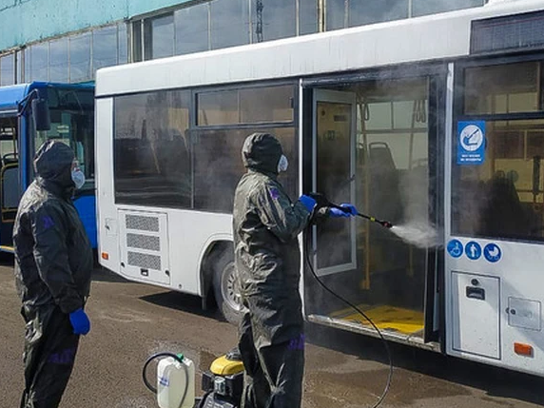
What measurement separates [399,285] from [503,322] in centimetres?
241

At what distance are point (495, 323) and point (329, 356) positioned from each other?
2075mm

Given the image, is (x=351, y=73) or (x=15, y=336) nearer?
(x=351, y=73)

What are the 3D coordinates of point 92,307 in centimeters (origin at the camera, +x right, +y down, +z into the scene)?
(-226, 131, 877)

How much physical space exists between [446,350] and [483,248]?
88 cm

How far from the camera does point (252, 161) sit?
4060 mm

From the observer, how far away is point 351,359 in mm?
6321

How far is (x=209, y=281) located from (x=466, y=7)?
6150mm

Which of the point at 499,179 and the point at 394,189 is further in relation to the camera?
the point at 394,189

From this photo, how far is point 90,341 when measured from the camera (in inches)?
280

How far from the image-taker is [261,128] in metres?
6.77

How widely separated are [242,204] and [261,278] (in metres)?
0.46

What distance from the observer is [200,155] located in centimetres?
746

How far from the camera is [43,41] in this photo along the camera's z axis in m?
22.2

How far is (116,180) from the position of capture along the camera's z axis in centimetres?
871

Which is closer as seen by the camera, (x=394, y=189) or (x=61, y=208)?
(x=61, y=208)

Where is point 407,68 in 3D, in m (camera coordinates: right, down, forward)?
(1.11, -1.12, 5.36)

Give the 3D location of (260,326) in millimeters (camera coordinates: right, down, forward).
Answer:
(-65, 713, 3910)

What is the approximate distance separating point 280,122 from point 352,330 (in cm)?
212

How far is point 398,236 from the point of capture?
7.08 metres

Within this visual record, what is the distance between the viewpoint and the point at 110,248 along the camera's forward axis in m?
8.90

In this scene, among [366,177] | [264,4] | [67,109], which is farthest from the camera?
[264,4]

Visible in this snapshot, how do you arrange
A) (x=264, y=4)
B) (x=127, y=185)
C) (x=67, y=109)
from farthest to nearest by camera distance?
(x=264, y=4)
(x=67, y=109)
(x=127, y=185)
